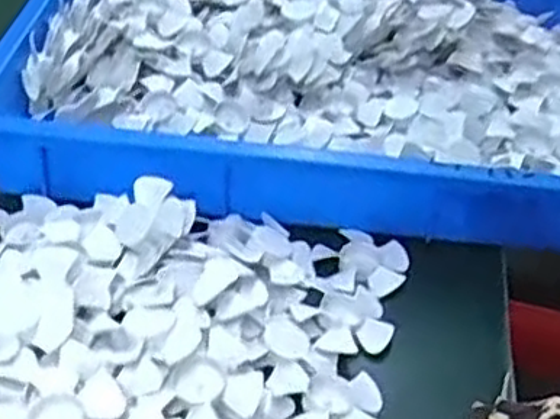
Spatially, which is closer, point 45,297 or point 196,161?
point 45,297

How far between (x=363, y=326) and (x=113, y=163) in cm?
21.9

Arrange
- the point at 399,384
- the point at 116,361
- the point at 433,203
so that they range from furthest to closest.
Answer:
1. the point at 433,203
2. the point at 399,384
3. the point at 116,361

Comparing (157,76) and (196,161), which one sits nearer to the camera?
(196,161)

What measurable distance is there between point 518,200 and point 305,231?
0.530ft

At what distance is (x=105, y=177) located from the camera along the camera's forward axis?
0.672m

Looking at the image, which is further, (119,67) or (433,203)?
(119,67)

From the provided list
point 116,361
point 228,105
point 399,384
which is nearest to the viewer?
point 116,361

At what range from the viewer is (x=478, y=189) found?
647 millimetres

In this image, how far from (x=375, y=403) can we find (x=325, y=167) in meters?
0.175

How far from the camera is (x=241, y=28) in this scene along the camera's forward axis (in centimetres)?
79.4

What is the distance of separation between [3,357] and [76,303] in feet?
0.213

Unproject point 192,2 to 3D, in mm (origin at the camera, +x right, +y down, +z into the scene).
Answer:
(-82, -194, 837)

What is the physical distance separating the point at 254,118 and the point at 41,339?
309 millimetres

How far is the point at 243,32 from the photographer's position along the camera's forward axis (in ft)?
2.597

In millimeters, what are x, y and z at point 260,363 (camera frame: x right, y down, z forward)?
(-13, 99, 572)

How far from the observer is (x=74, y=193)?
693 mm

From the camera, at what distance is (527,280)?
4.596ft

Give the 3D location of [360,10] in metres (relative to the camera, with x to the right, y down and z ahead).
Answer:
(0.077, -0.191, 0.859)

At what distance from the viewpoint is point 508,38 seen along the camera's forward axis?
816 millimetres

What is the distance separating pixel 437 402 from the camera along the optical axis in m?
0.606

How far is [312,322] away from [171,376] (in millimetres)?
119

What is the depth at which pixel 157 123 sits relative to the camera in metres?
0.712
